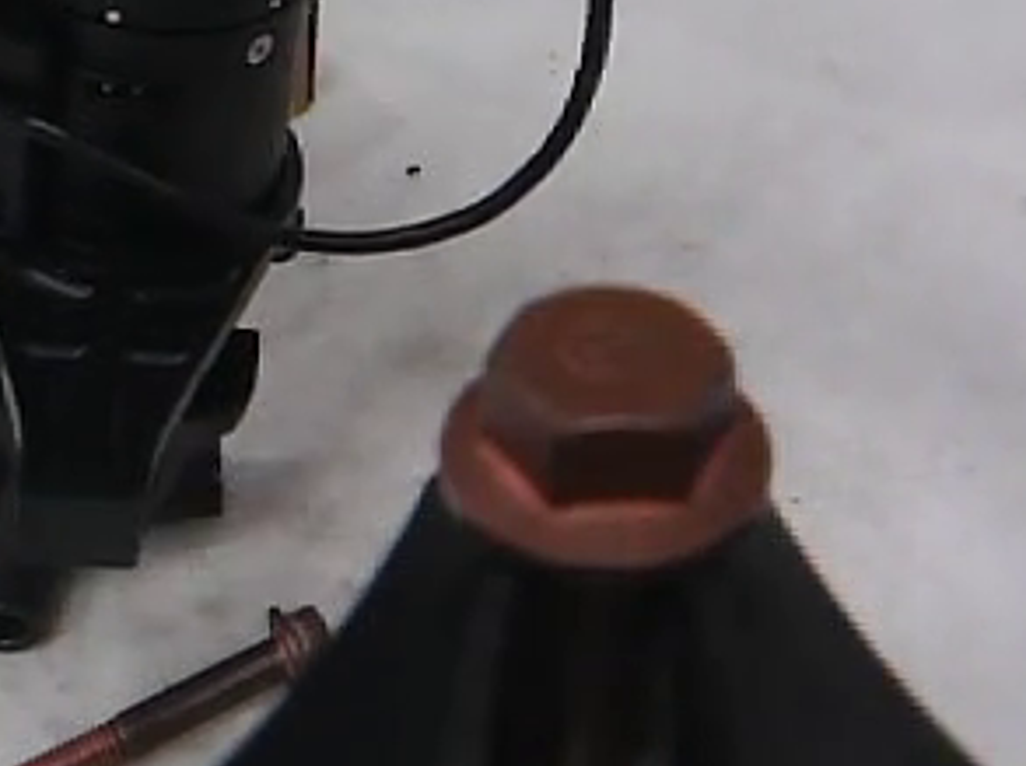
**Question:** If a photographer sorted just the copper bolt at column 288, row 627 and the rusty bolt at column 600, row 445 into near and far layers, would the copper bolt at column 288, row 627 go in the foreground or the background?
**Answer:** the background

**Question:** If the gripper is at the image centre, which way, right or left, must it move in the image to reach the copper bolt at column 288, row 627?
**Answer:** left

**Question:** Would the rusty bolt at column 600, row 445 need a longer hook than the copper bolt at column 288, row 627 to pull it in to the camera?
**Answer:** no

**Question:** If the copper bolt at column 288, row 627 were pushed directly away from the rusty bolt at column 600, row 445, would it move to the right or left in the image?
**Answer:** left

